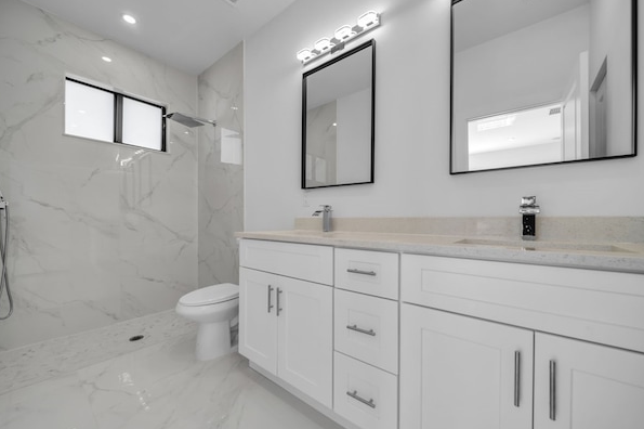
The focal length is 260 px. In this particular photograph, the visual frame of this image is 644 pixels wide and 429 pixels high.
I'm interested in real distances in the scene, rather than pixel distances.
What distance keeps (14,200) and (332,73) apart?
2.58 meters

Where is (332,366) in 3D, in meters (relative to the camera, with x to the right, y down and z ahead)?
(0.05, 0.69, 1.18)

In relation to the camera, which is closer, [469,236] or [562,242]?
[562,242]

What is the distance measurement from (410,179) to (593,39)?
893mm

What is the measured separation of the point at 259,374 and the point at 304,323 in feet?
2.29

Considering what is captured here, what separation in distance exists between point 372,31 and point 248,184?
5.15ft

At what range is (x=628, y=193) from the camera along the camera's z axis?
40.9 inches

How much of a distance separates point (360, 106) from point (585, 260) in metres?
1.41

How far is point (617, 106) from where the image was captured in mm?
1064

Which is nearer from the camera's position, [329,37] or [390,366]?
[390,366]

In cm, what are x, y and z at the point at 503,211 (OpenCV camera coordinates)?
(86, -1, 127)

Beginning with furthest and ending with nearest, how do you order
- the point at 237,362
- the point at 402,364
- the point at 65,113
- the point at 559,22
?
the point at 65,113 > the point at 237,362 > the point at 559,22 > the point at 402,364

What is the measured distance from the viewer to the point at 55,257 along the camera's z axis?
2.15 metres

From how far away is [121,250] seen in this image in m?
2.51

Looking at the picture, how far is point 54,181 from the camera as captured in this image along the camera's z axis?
215 cm

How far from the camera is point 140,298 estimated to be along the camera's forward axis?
8.54 feet

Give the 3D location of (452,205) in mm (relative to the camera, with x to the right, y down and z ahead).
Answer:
(686, -45, 1405)

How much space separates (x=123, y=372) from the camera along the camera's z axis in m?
1.69

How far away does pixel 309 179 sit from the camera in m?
2.03

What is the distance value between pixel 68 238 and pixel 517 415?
3.13 metres

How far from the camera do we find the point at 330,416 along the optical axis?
128cm

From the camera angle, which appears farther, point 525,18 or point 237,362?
point 237,362

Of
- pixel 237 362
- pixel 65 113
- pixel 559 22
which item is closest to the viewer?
pixel 559 22
